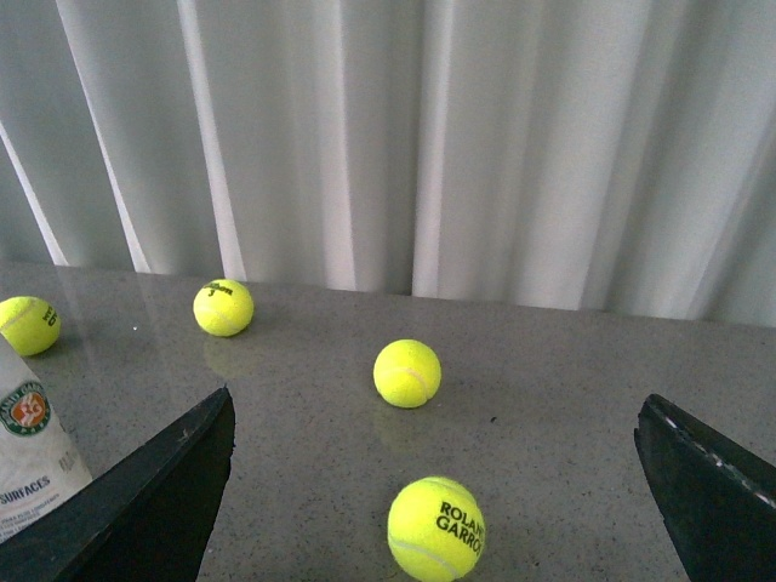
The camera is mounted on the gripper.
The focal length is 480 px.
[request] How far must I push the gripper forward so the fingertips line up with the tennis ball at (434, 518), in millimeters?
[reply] Roughly 119 mm ahead of the tips.
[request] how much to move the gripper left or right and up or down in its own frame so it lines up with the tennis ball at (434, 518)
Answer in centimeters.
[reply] It's 2.1 cm right and 20.6 cm down in the gripper's frame.
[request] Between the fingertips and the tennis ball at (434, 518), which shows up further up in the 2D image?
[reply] The fingertips are further up in the 2D image.
